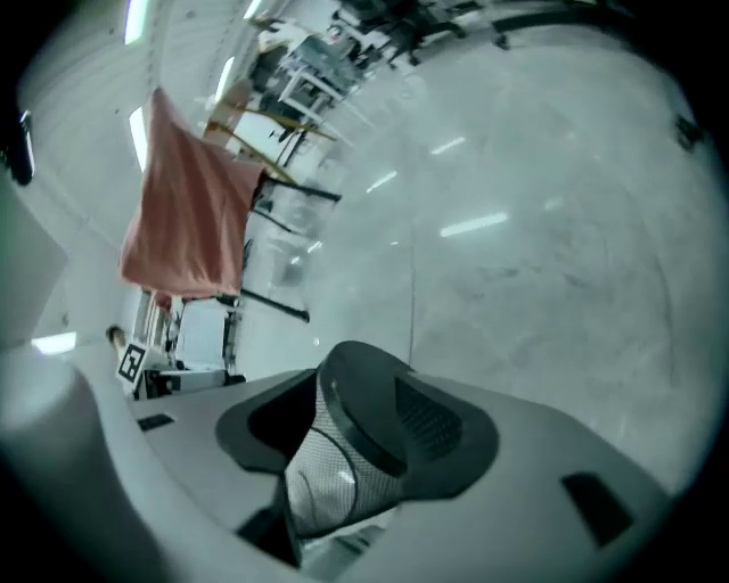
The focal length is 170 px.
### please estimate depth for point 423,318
Approximately 28cm.

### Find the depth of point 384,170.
Approximately 47cm.

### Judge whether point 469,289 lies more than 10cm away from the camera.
Yes.

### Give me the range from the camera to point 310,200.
Approximately 96cm.

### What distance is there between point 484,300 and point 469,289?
Approximately 3cm.

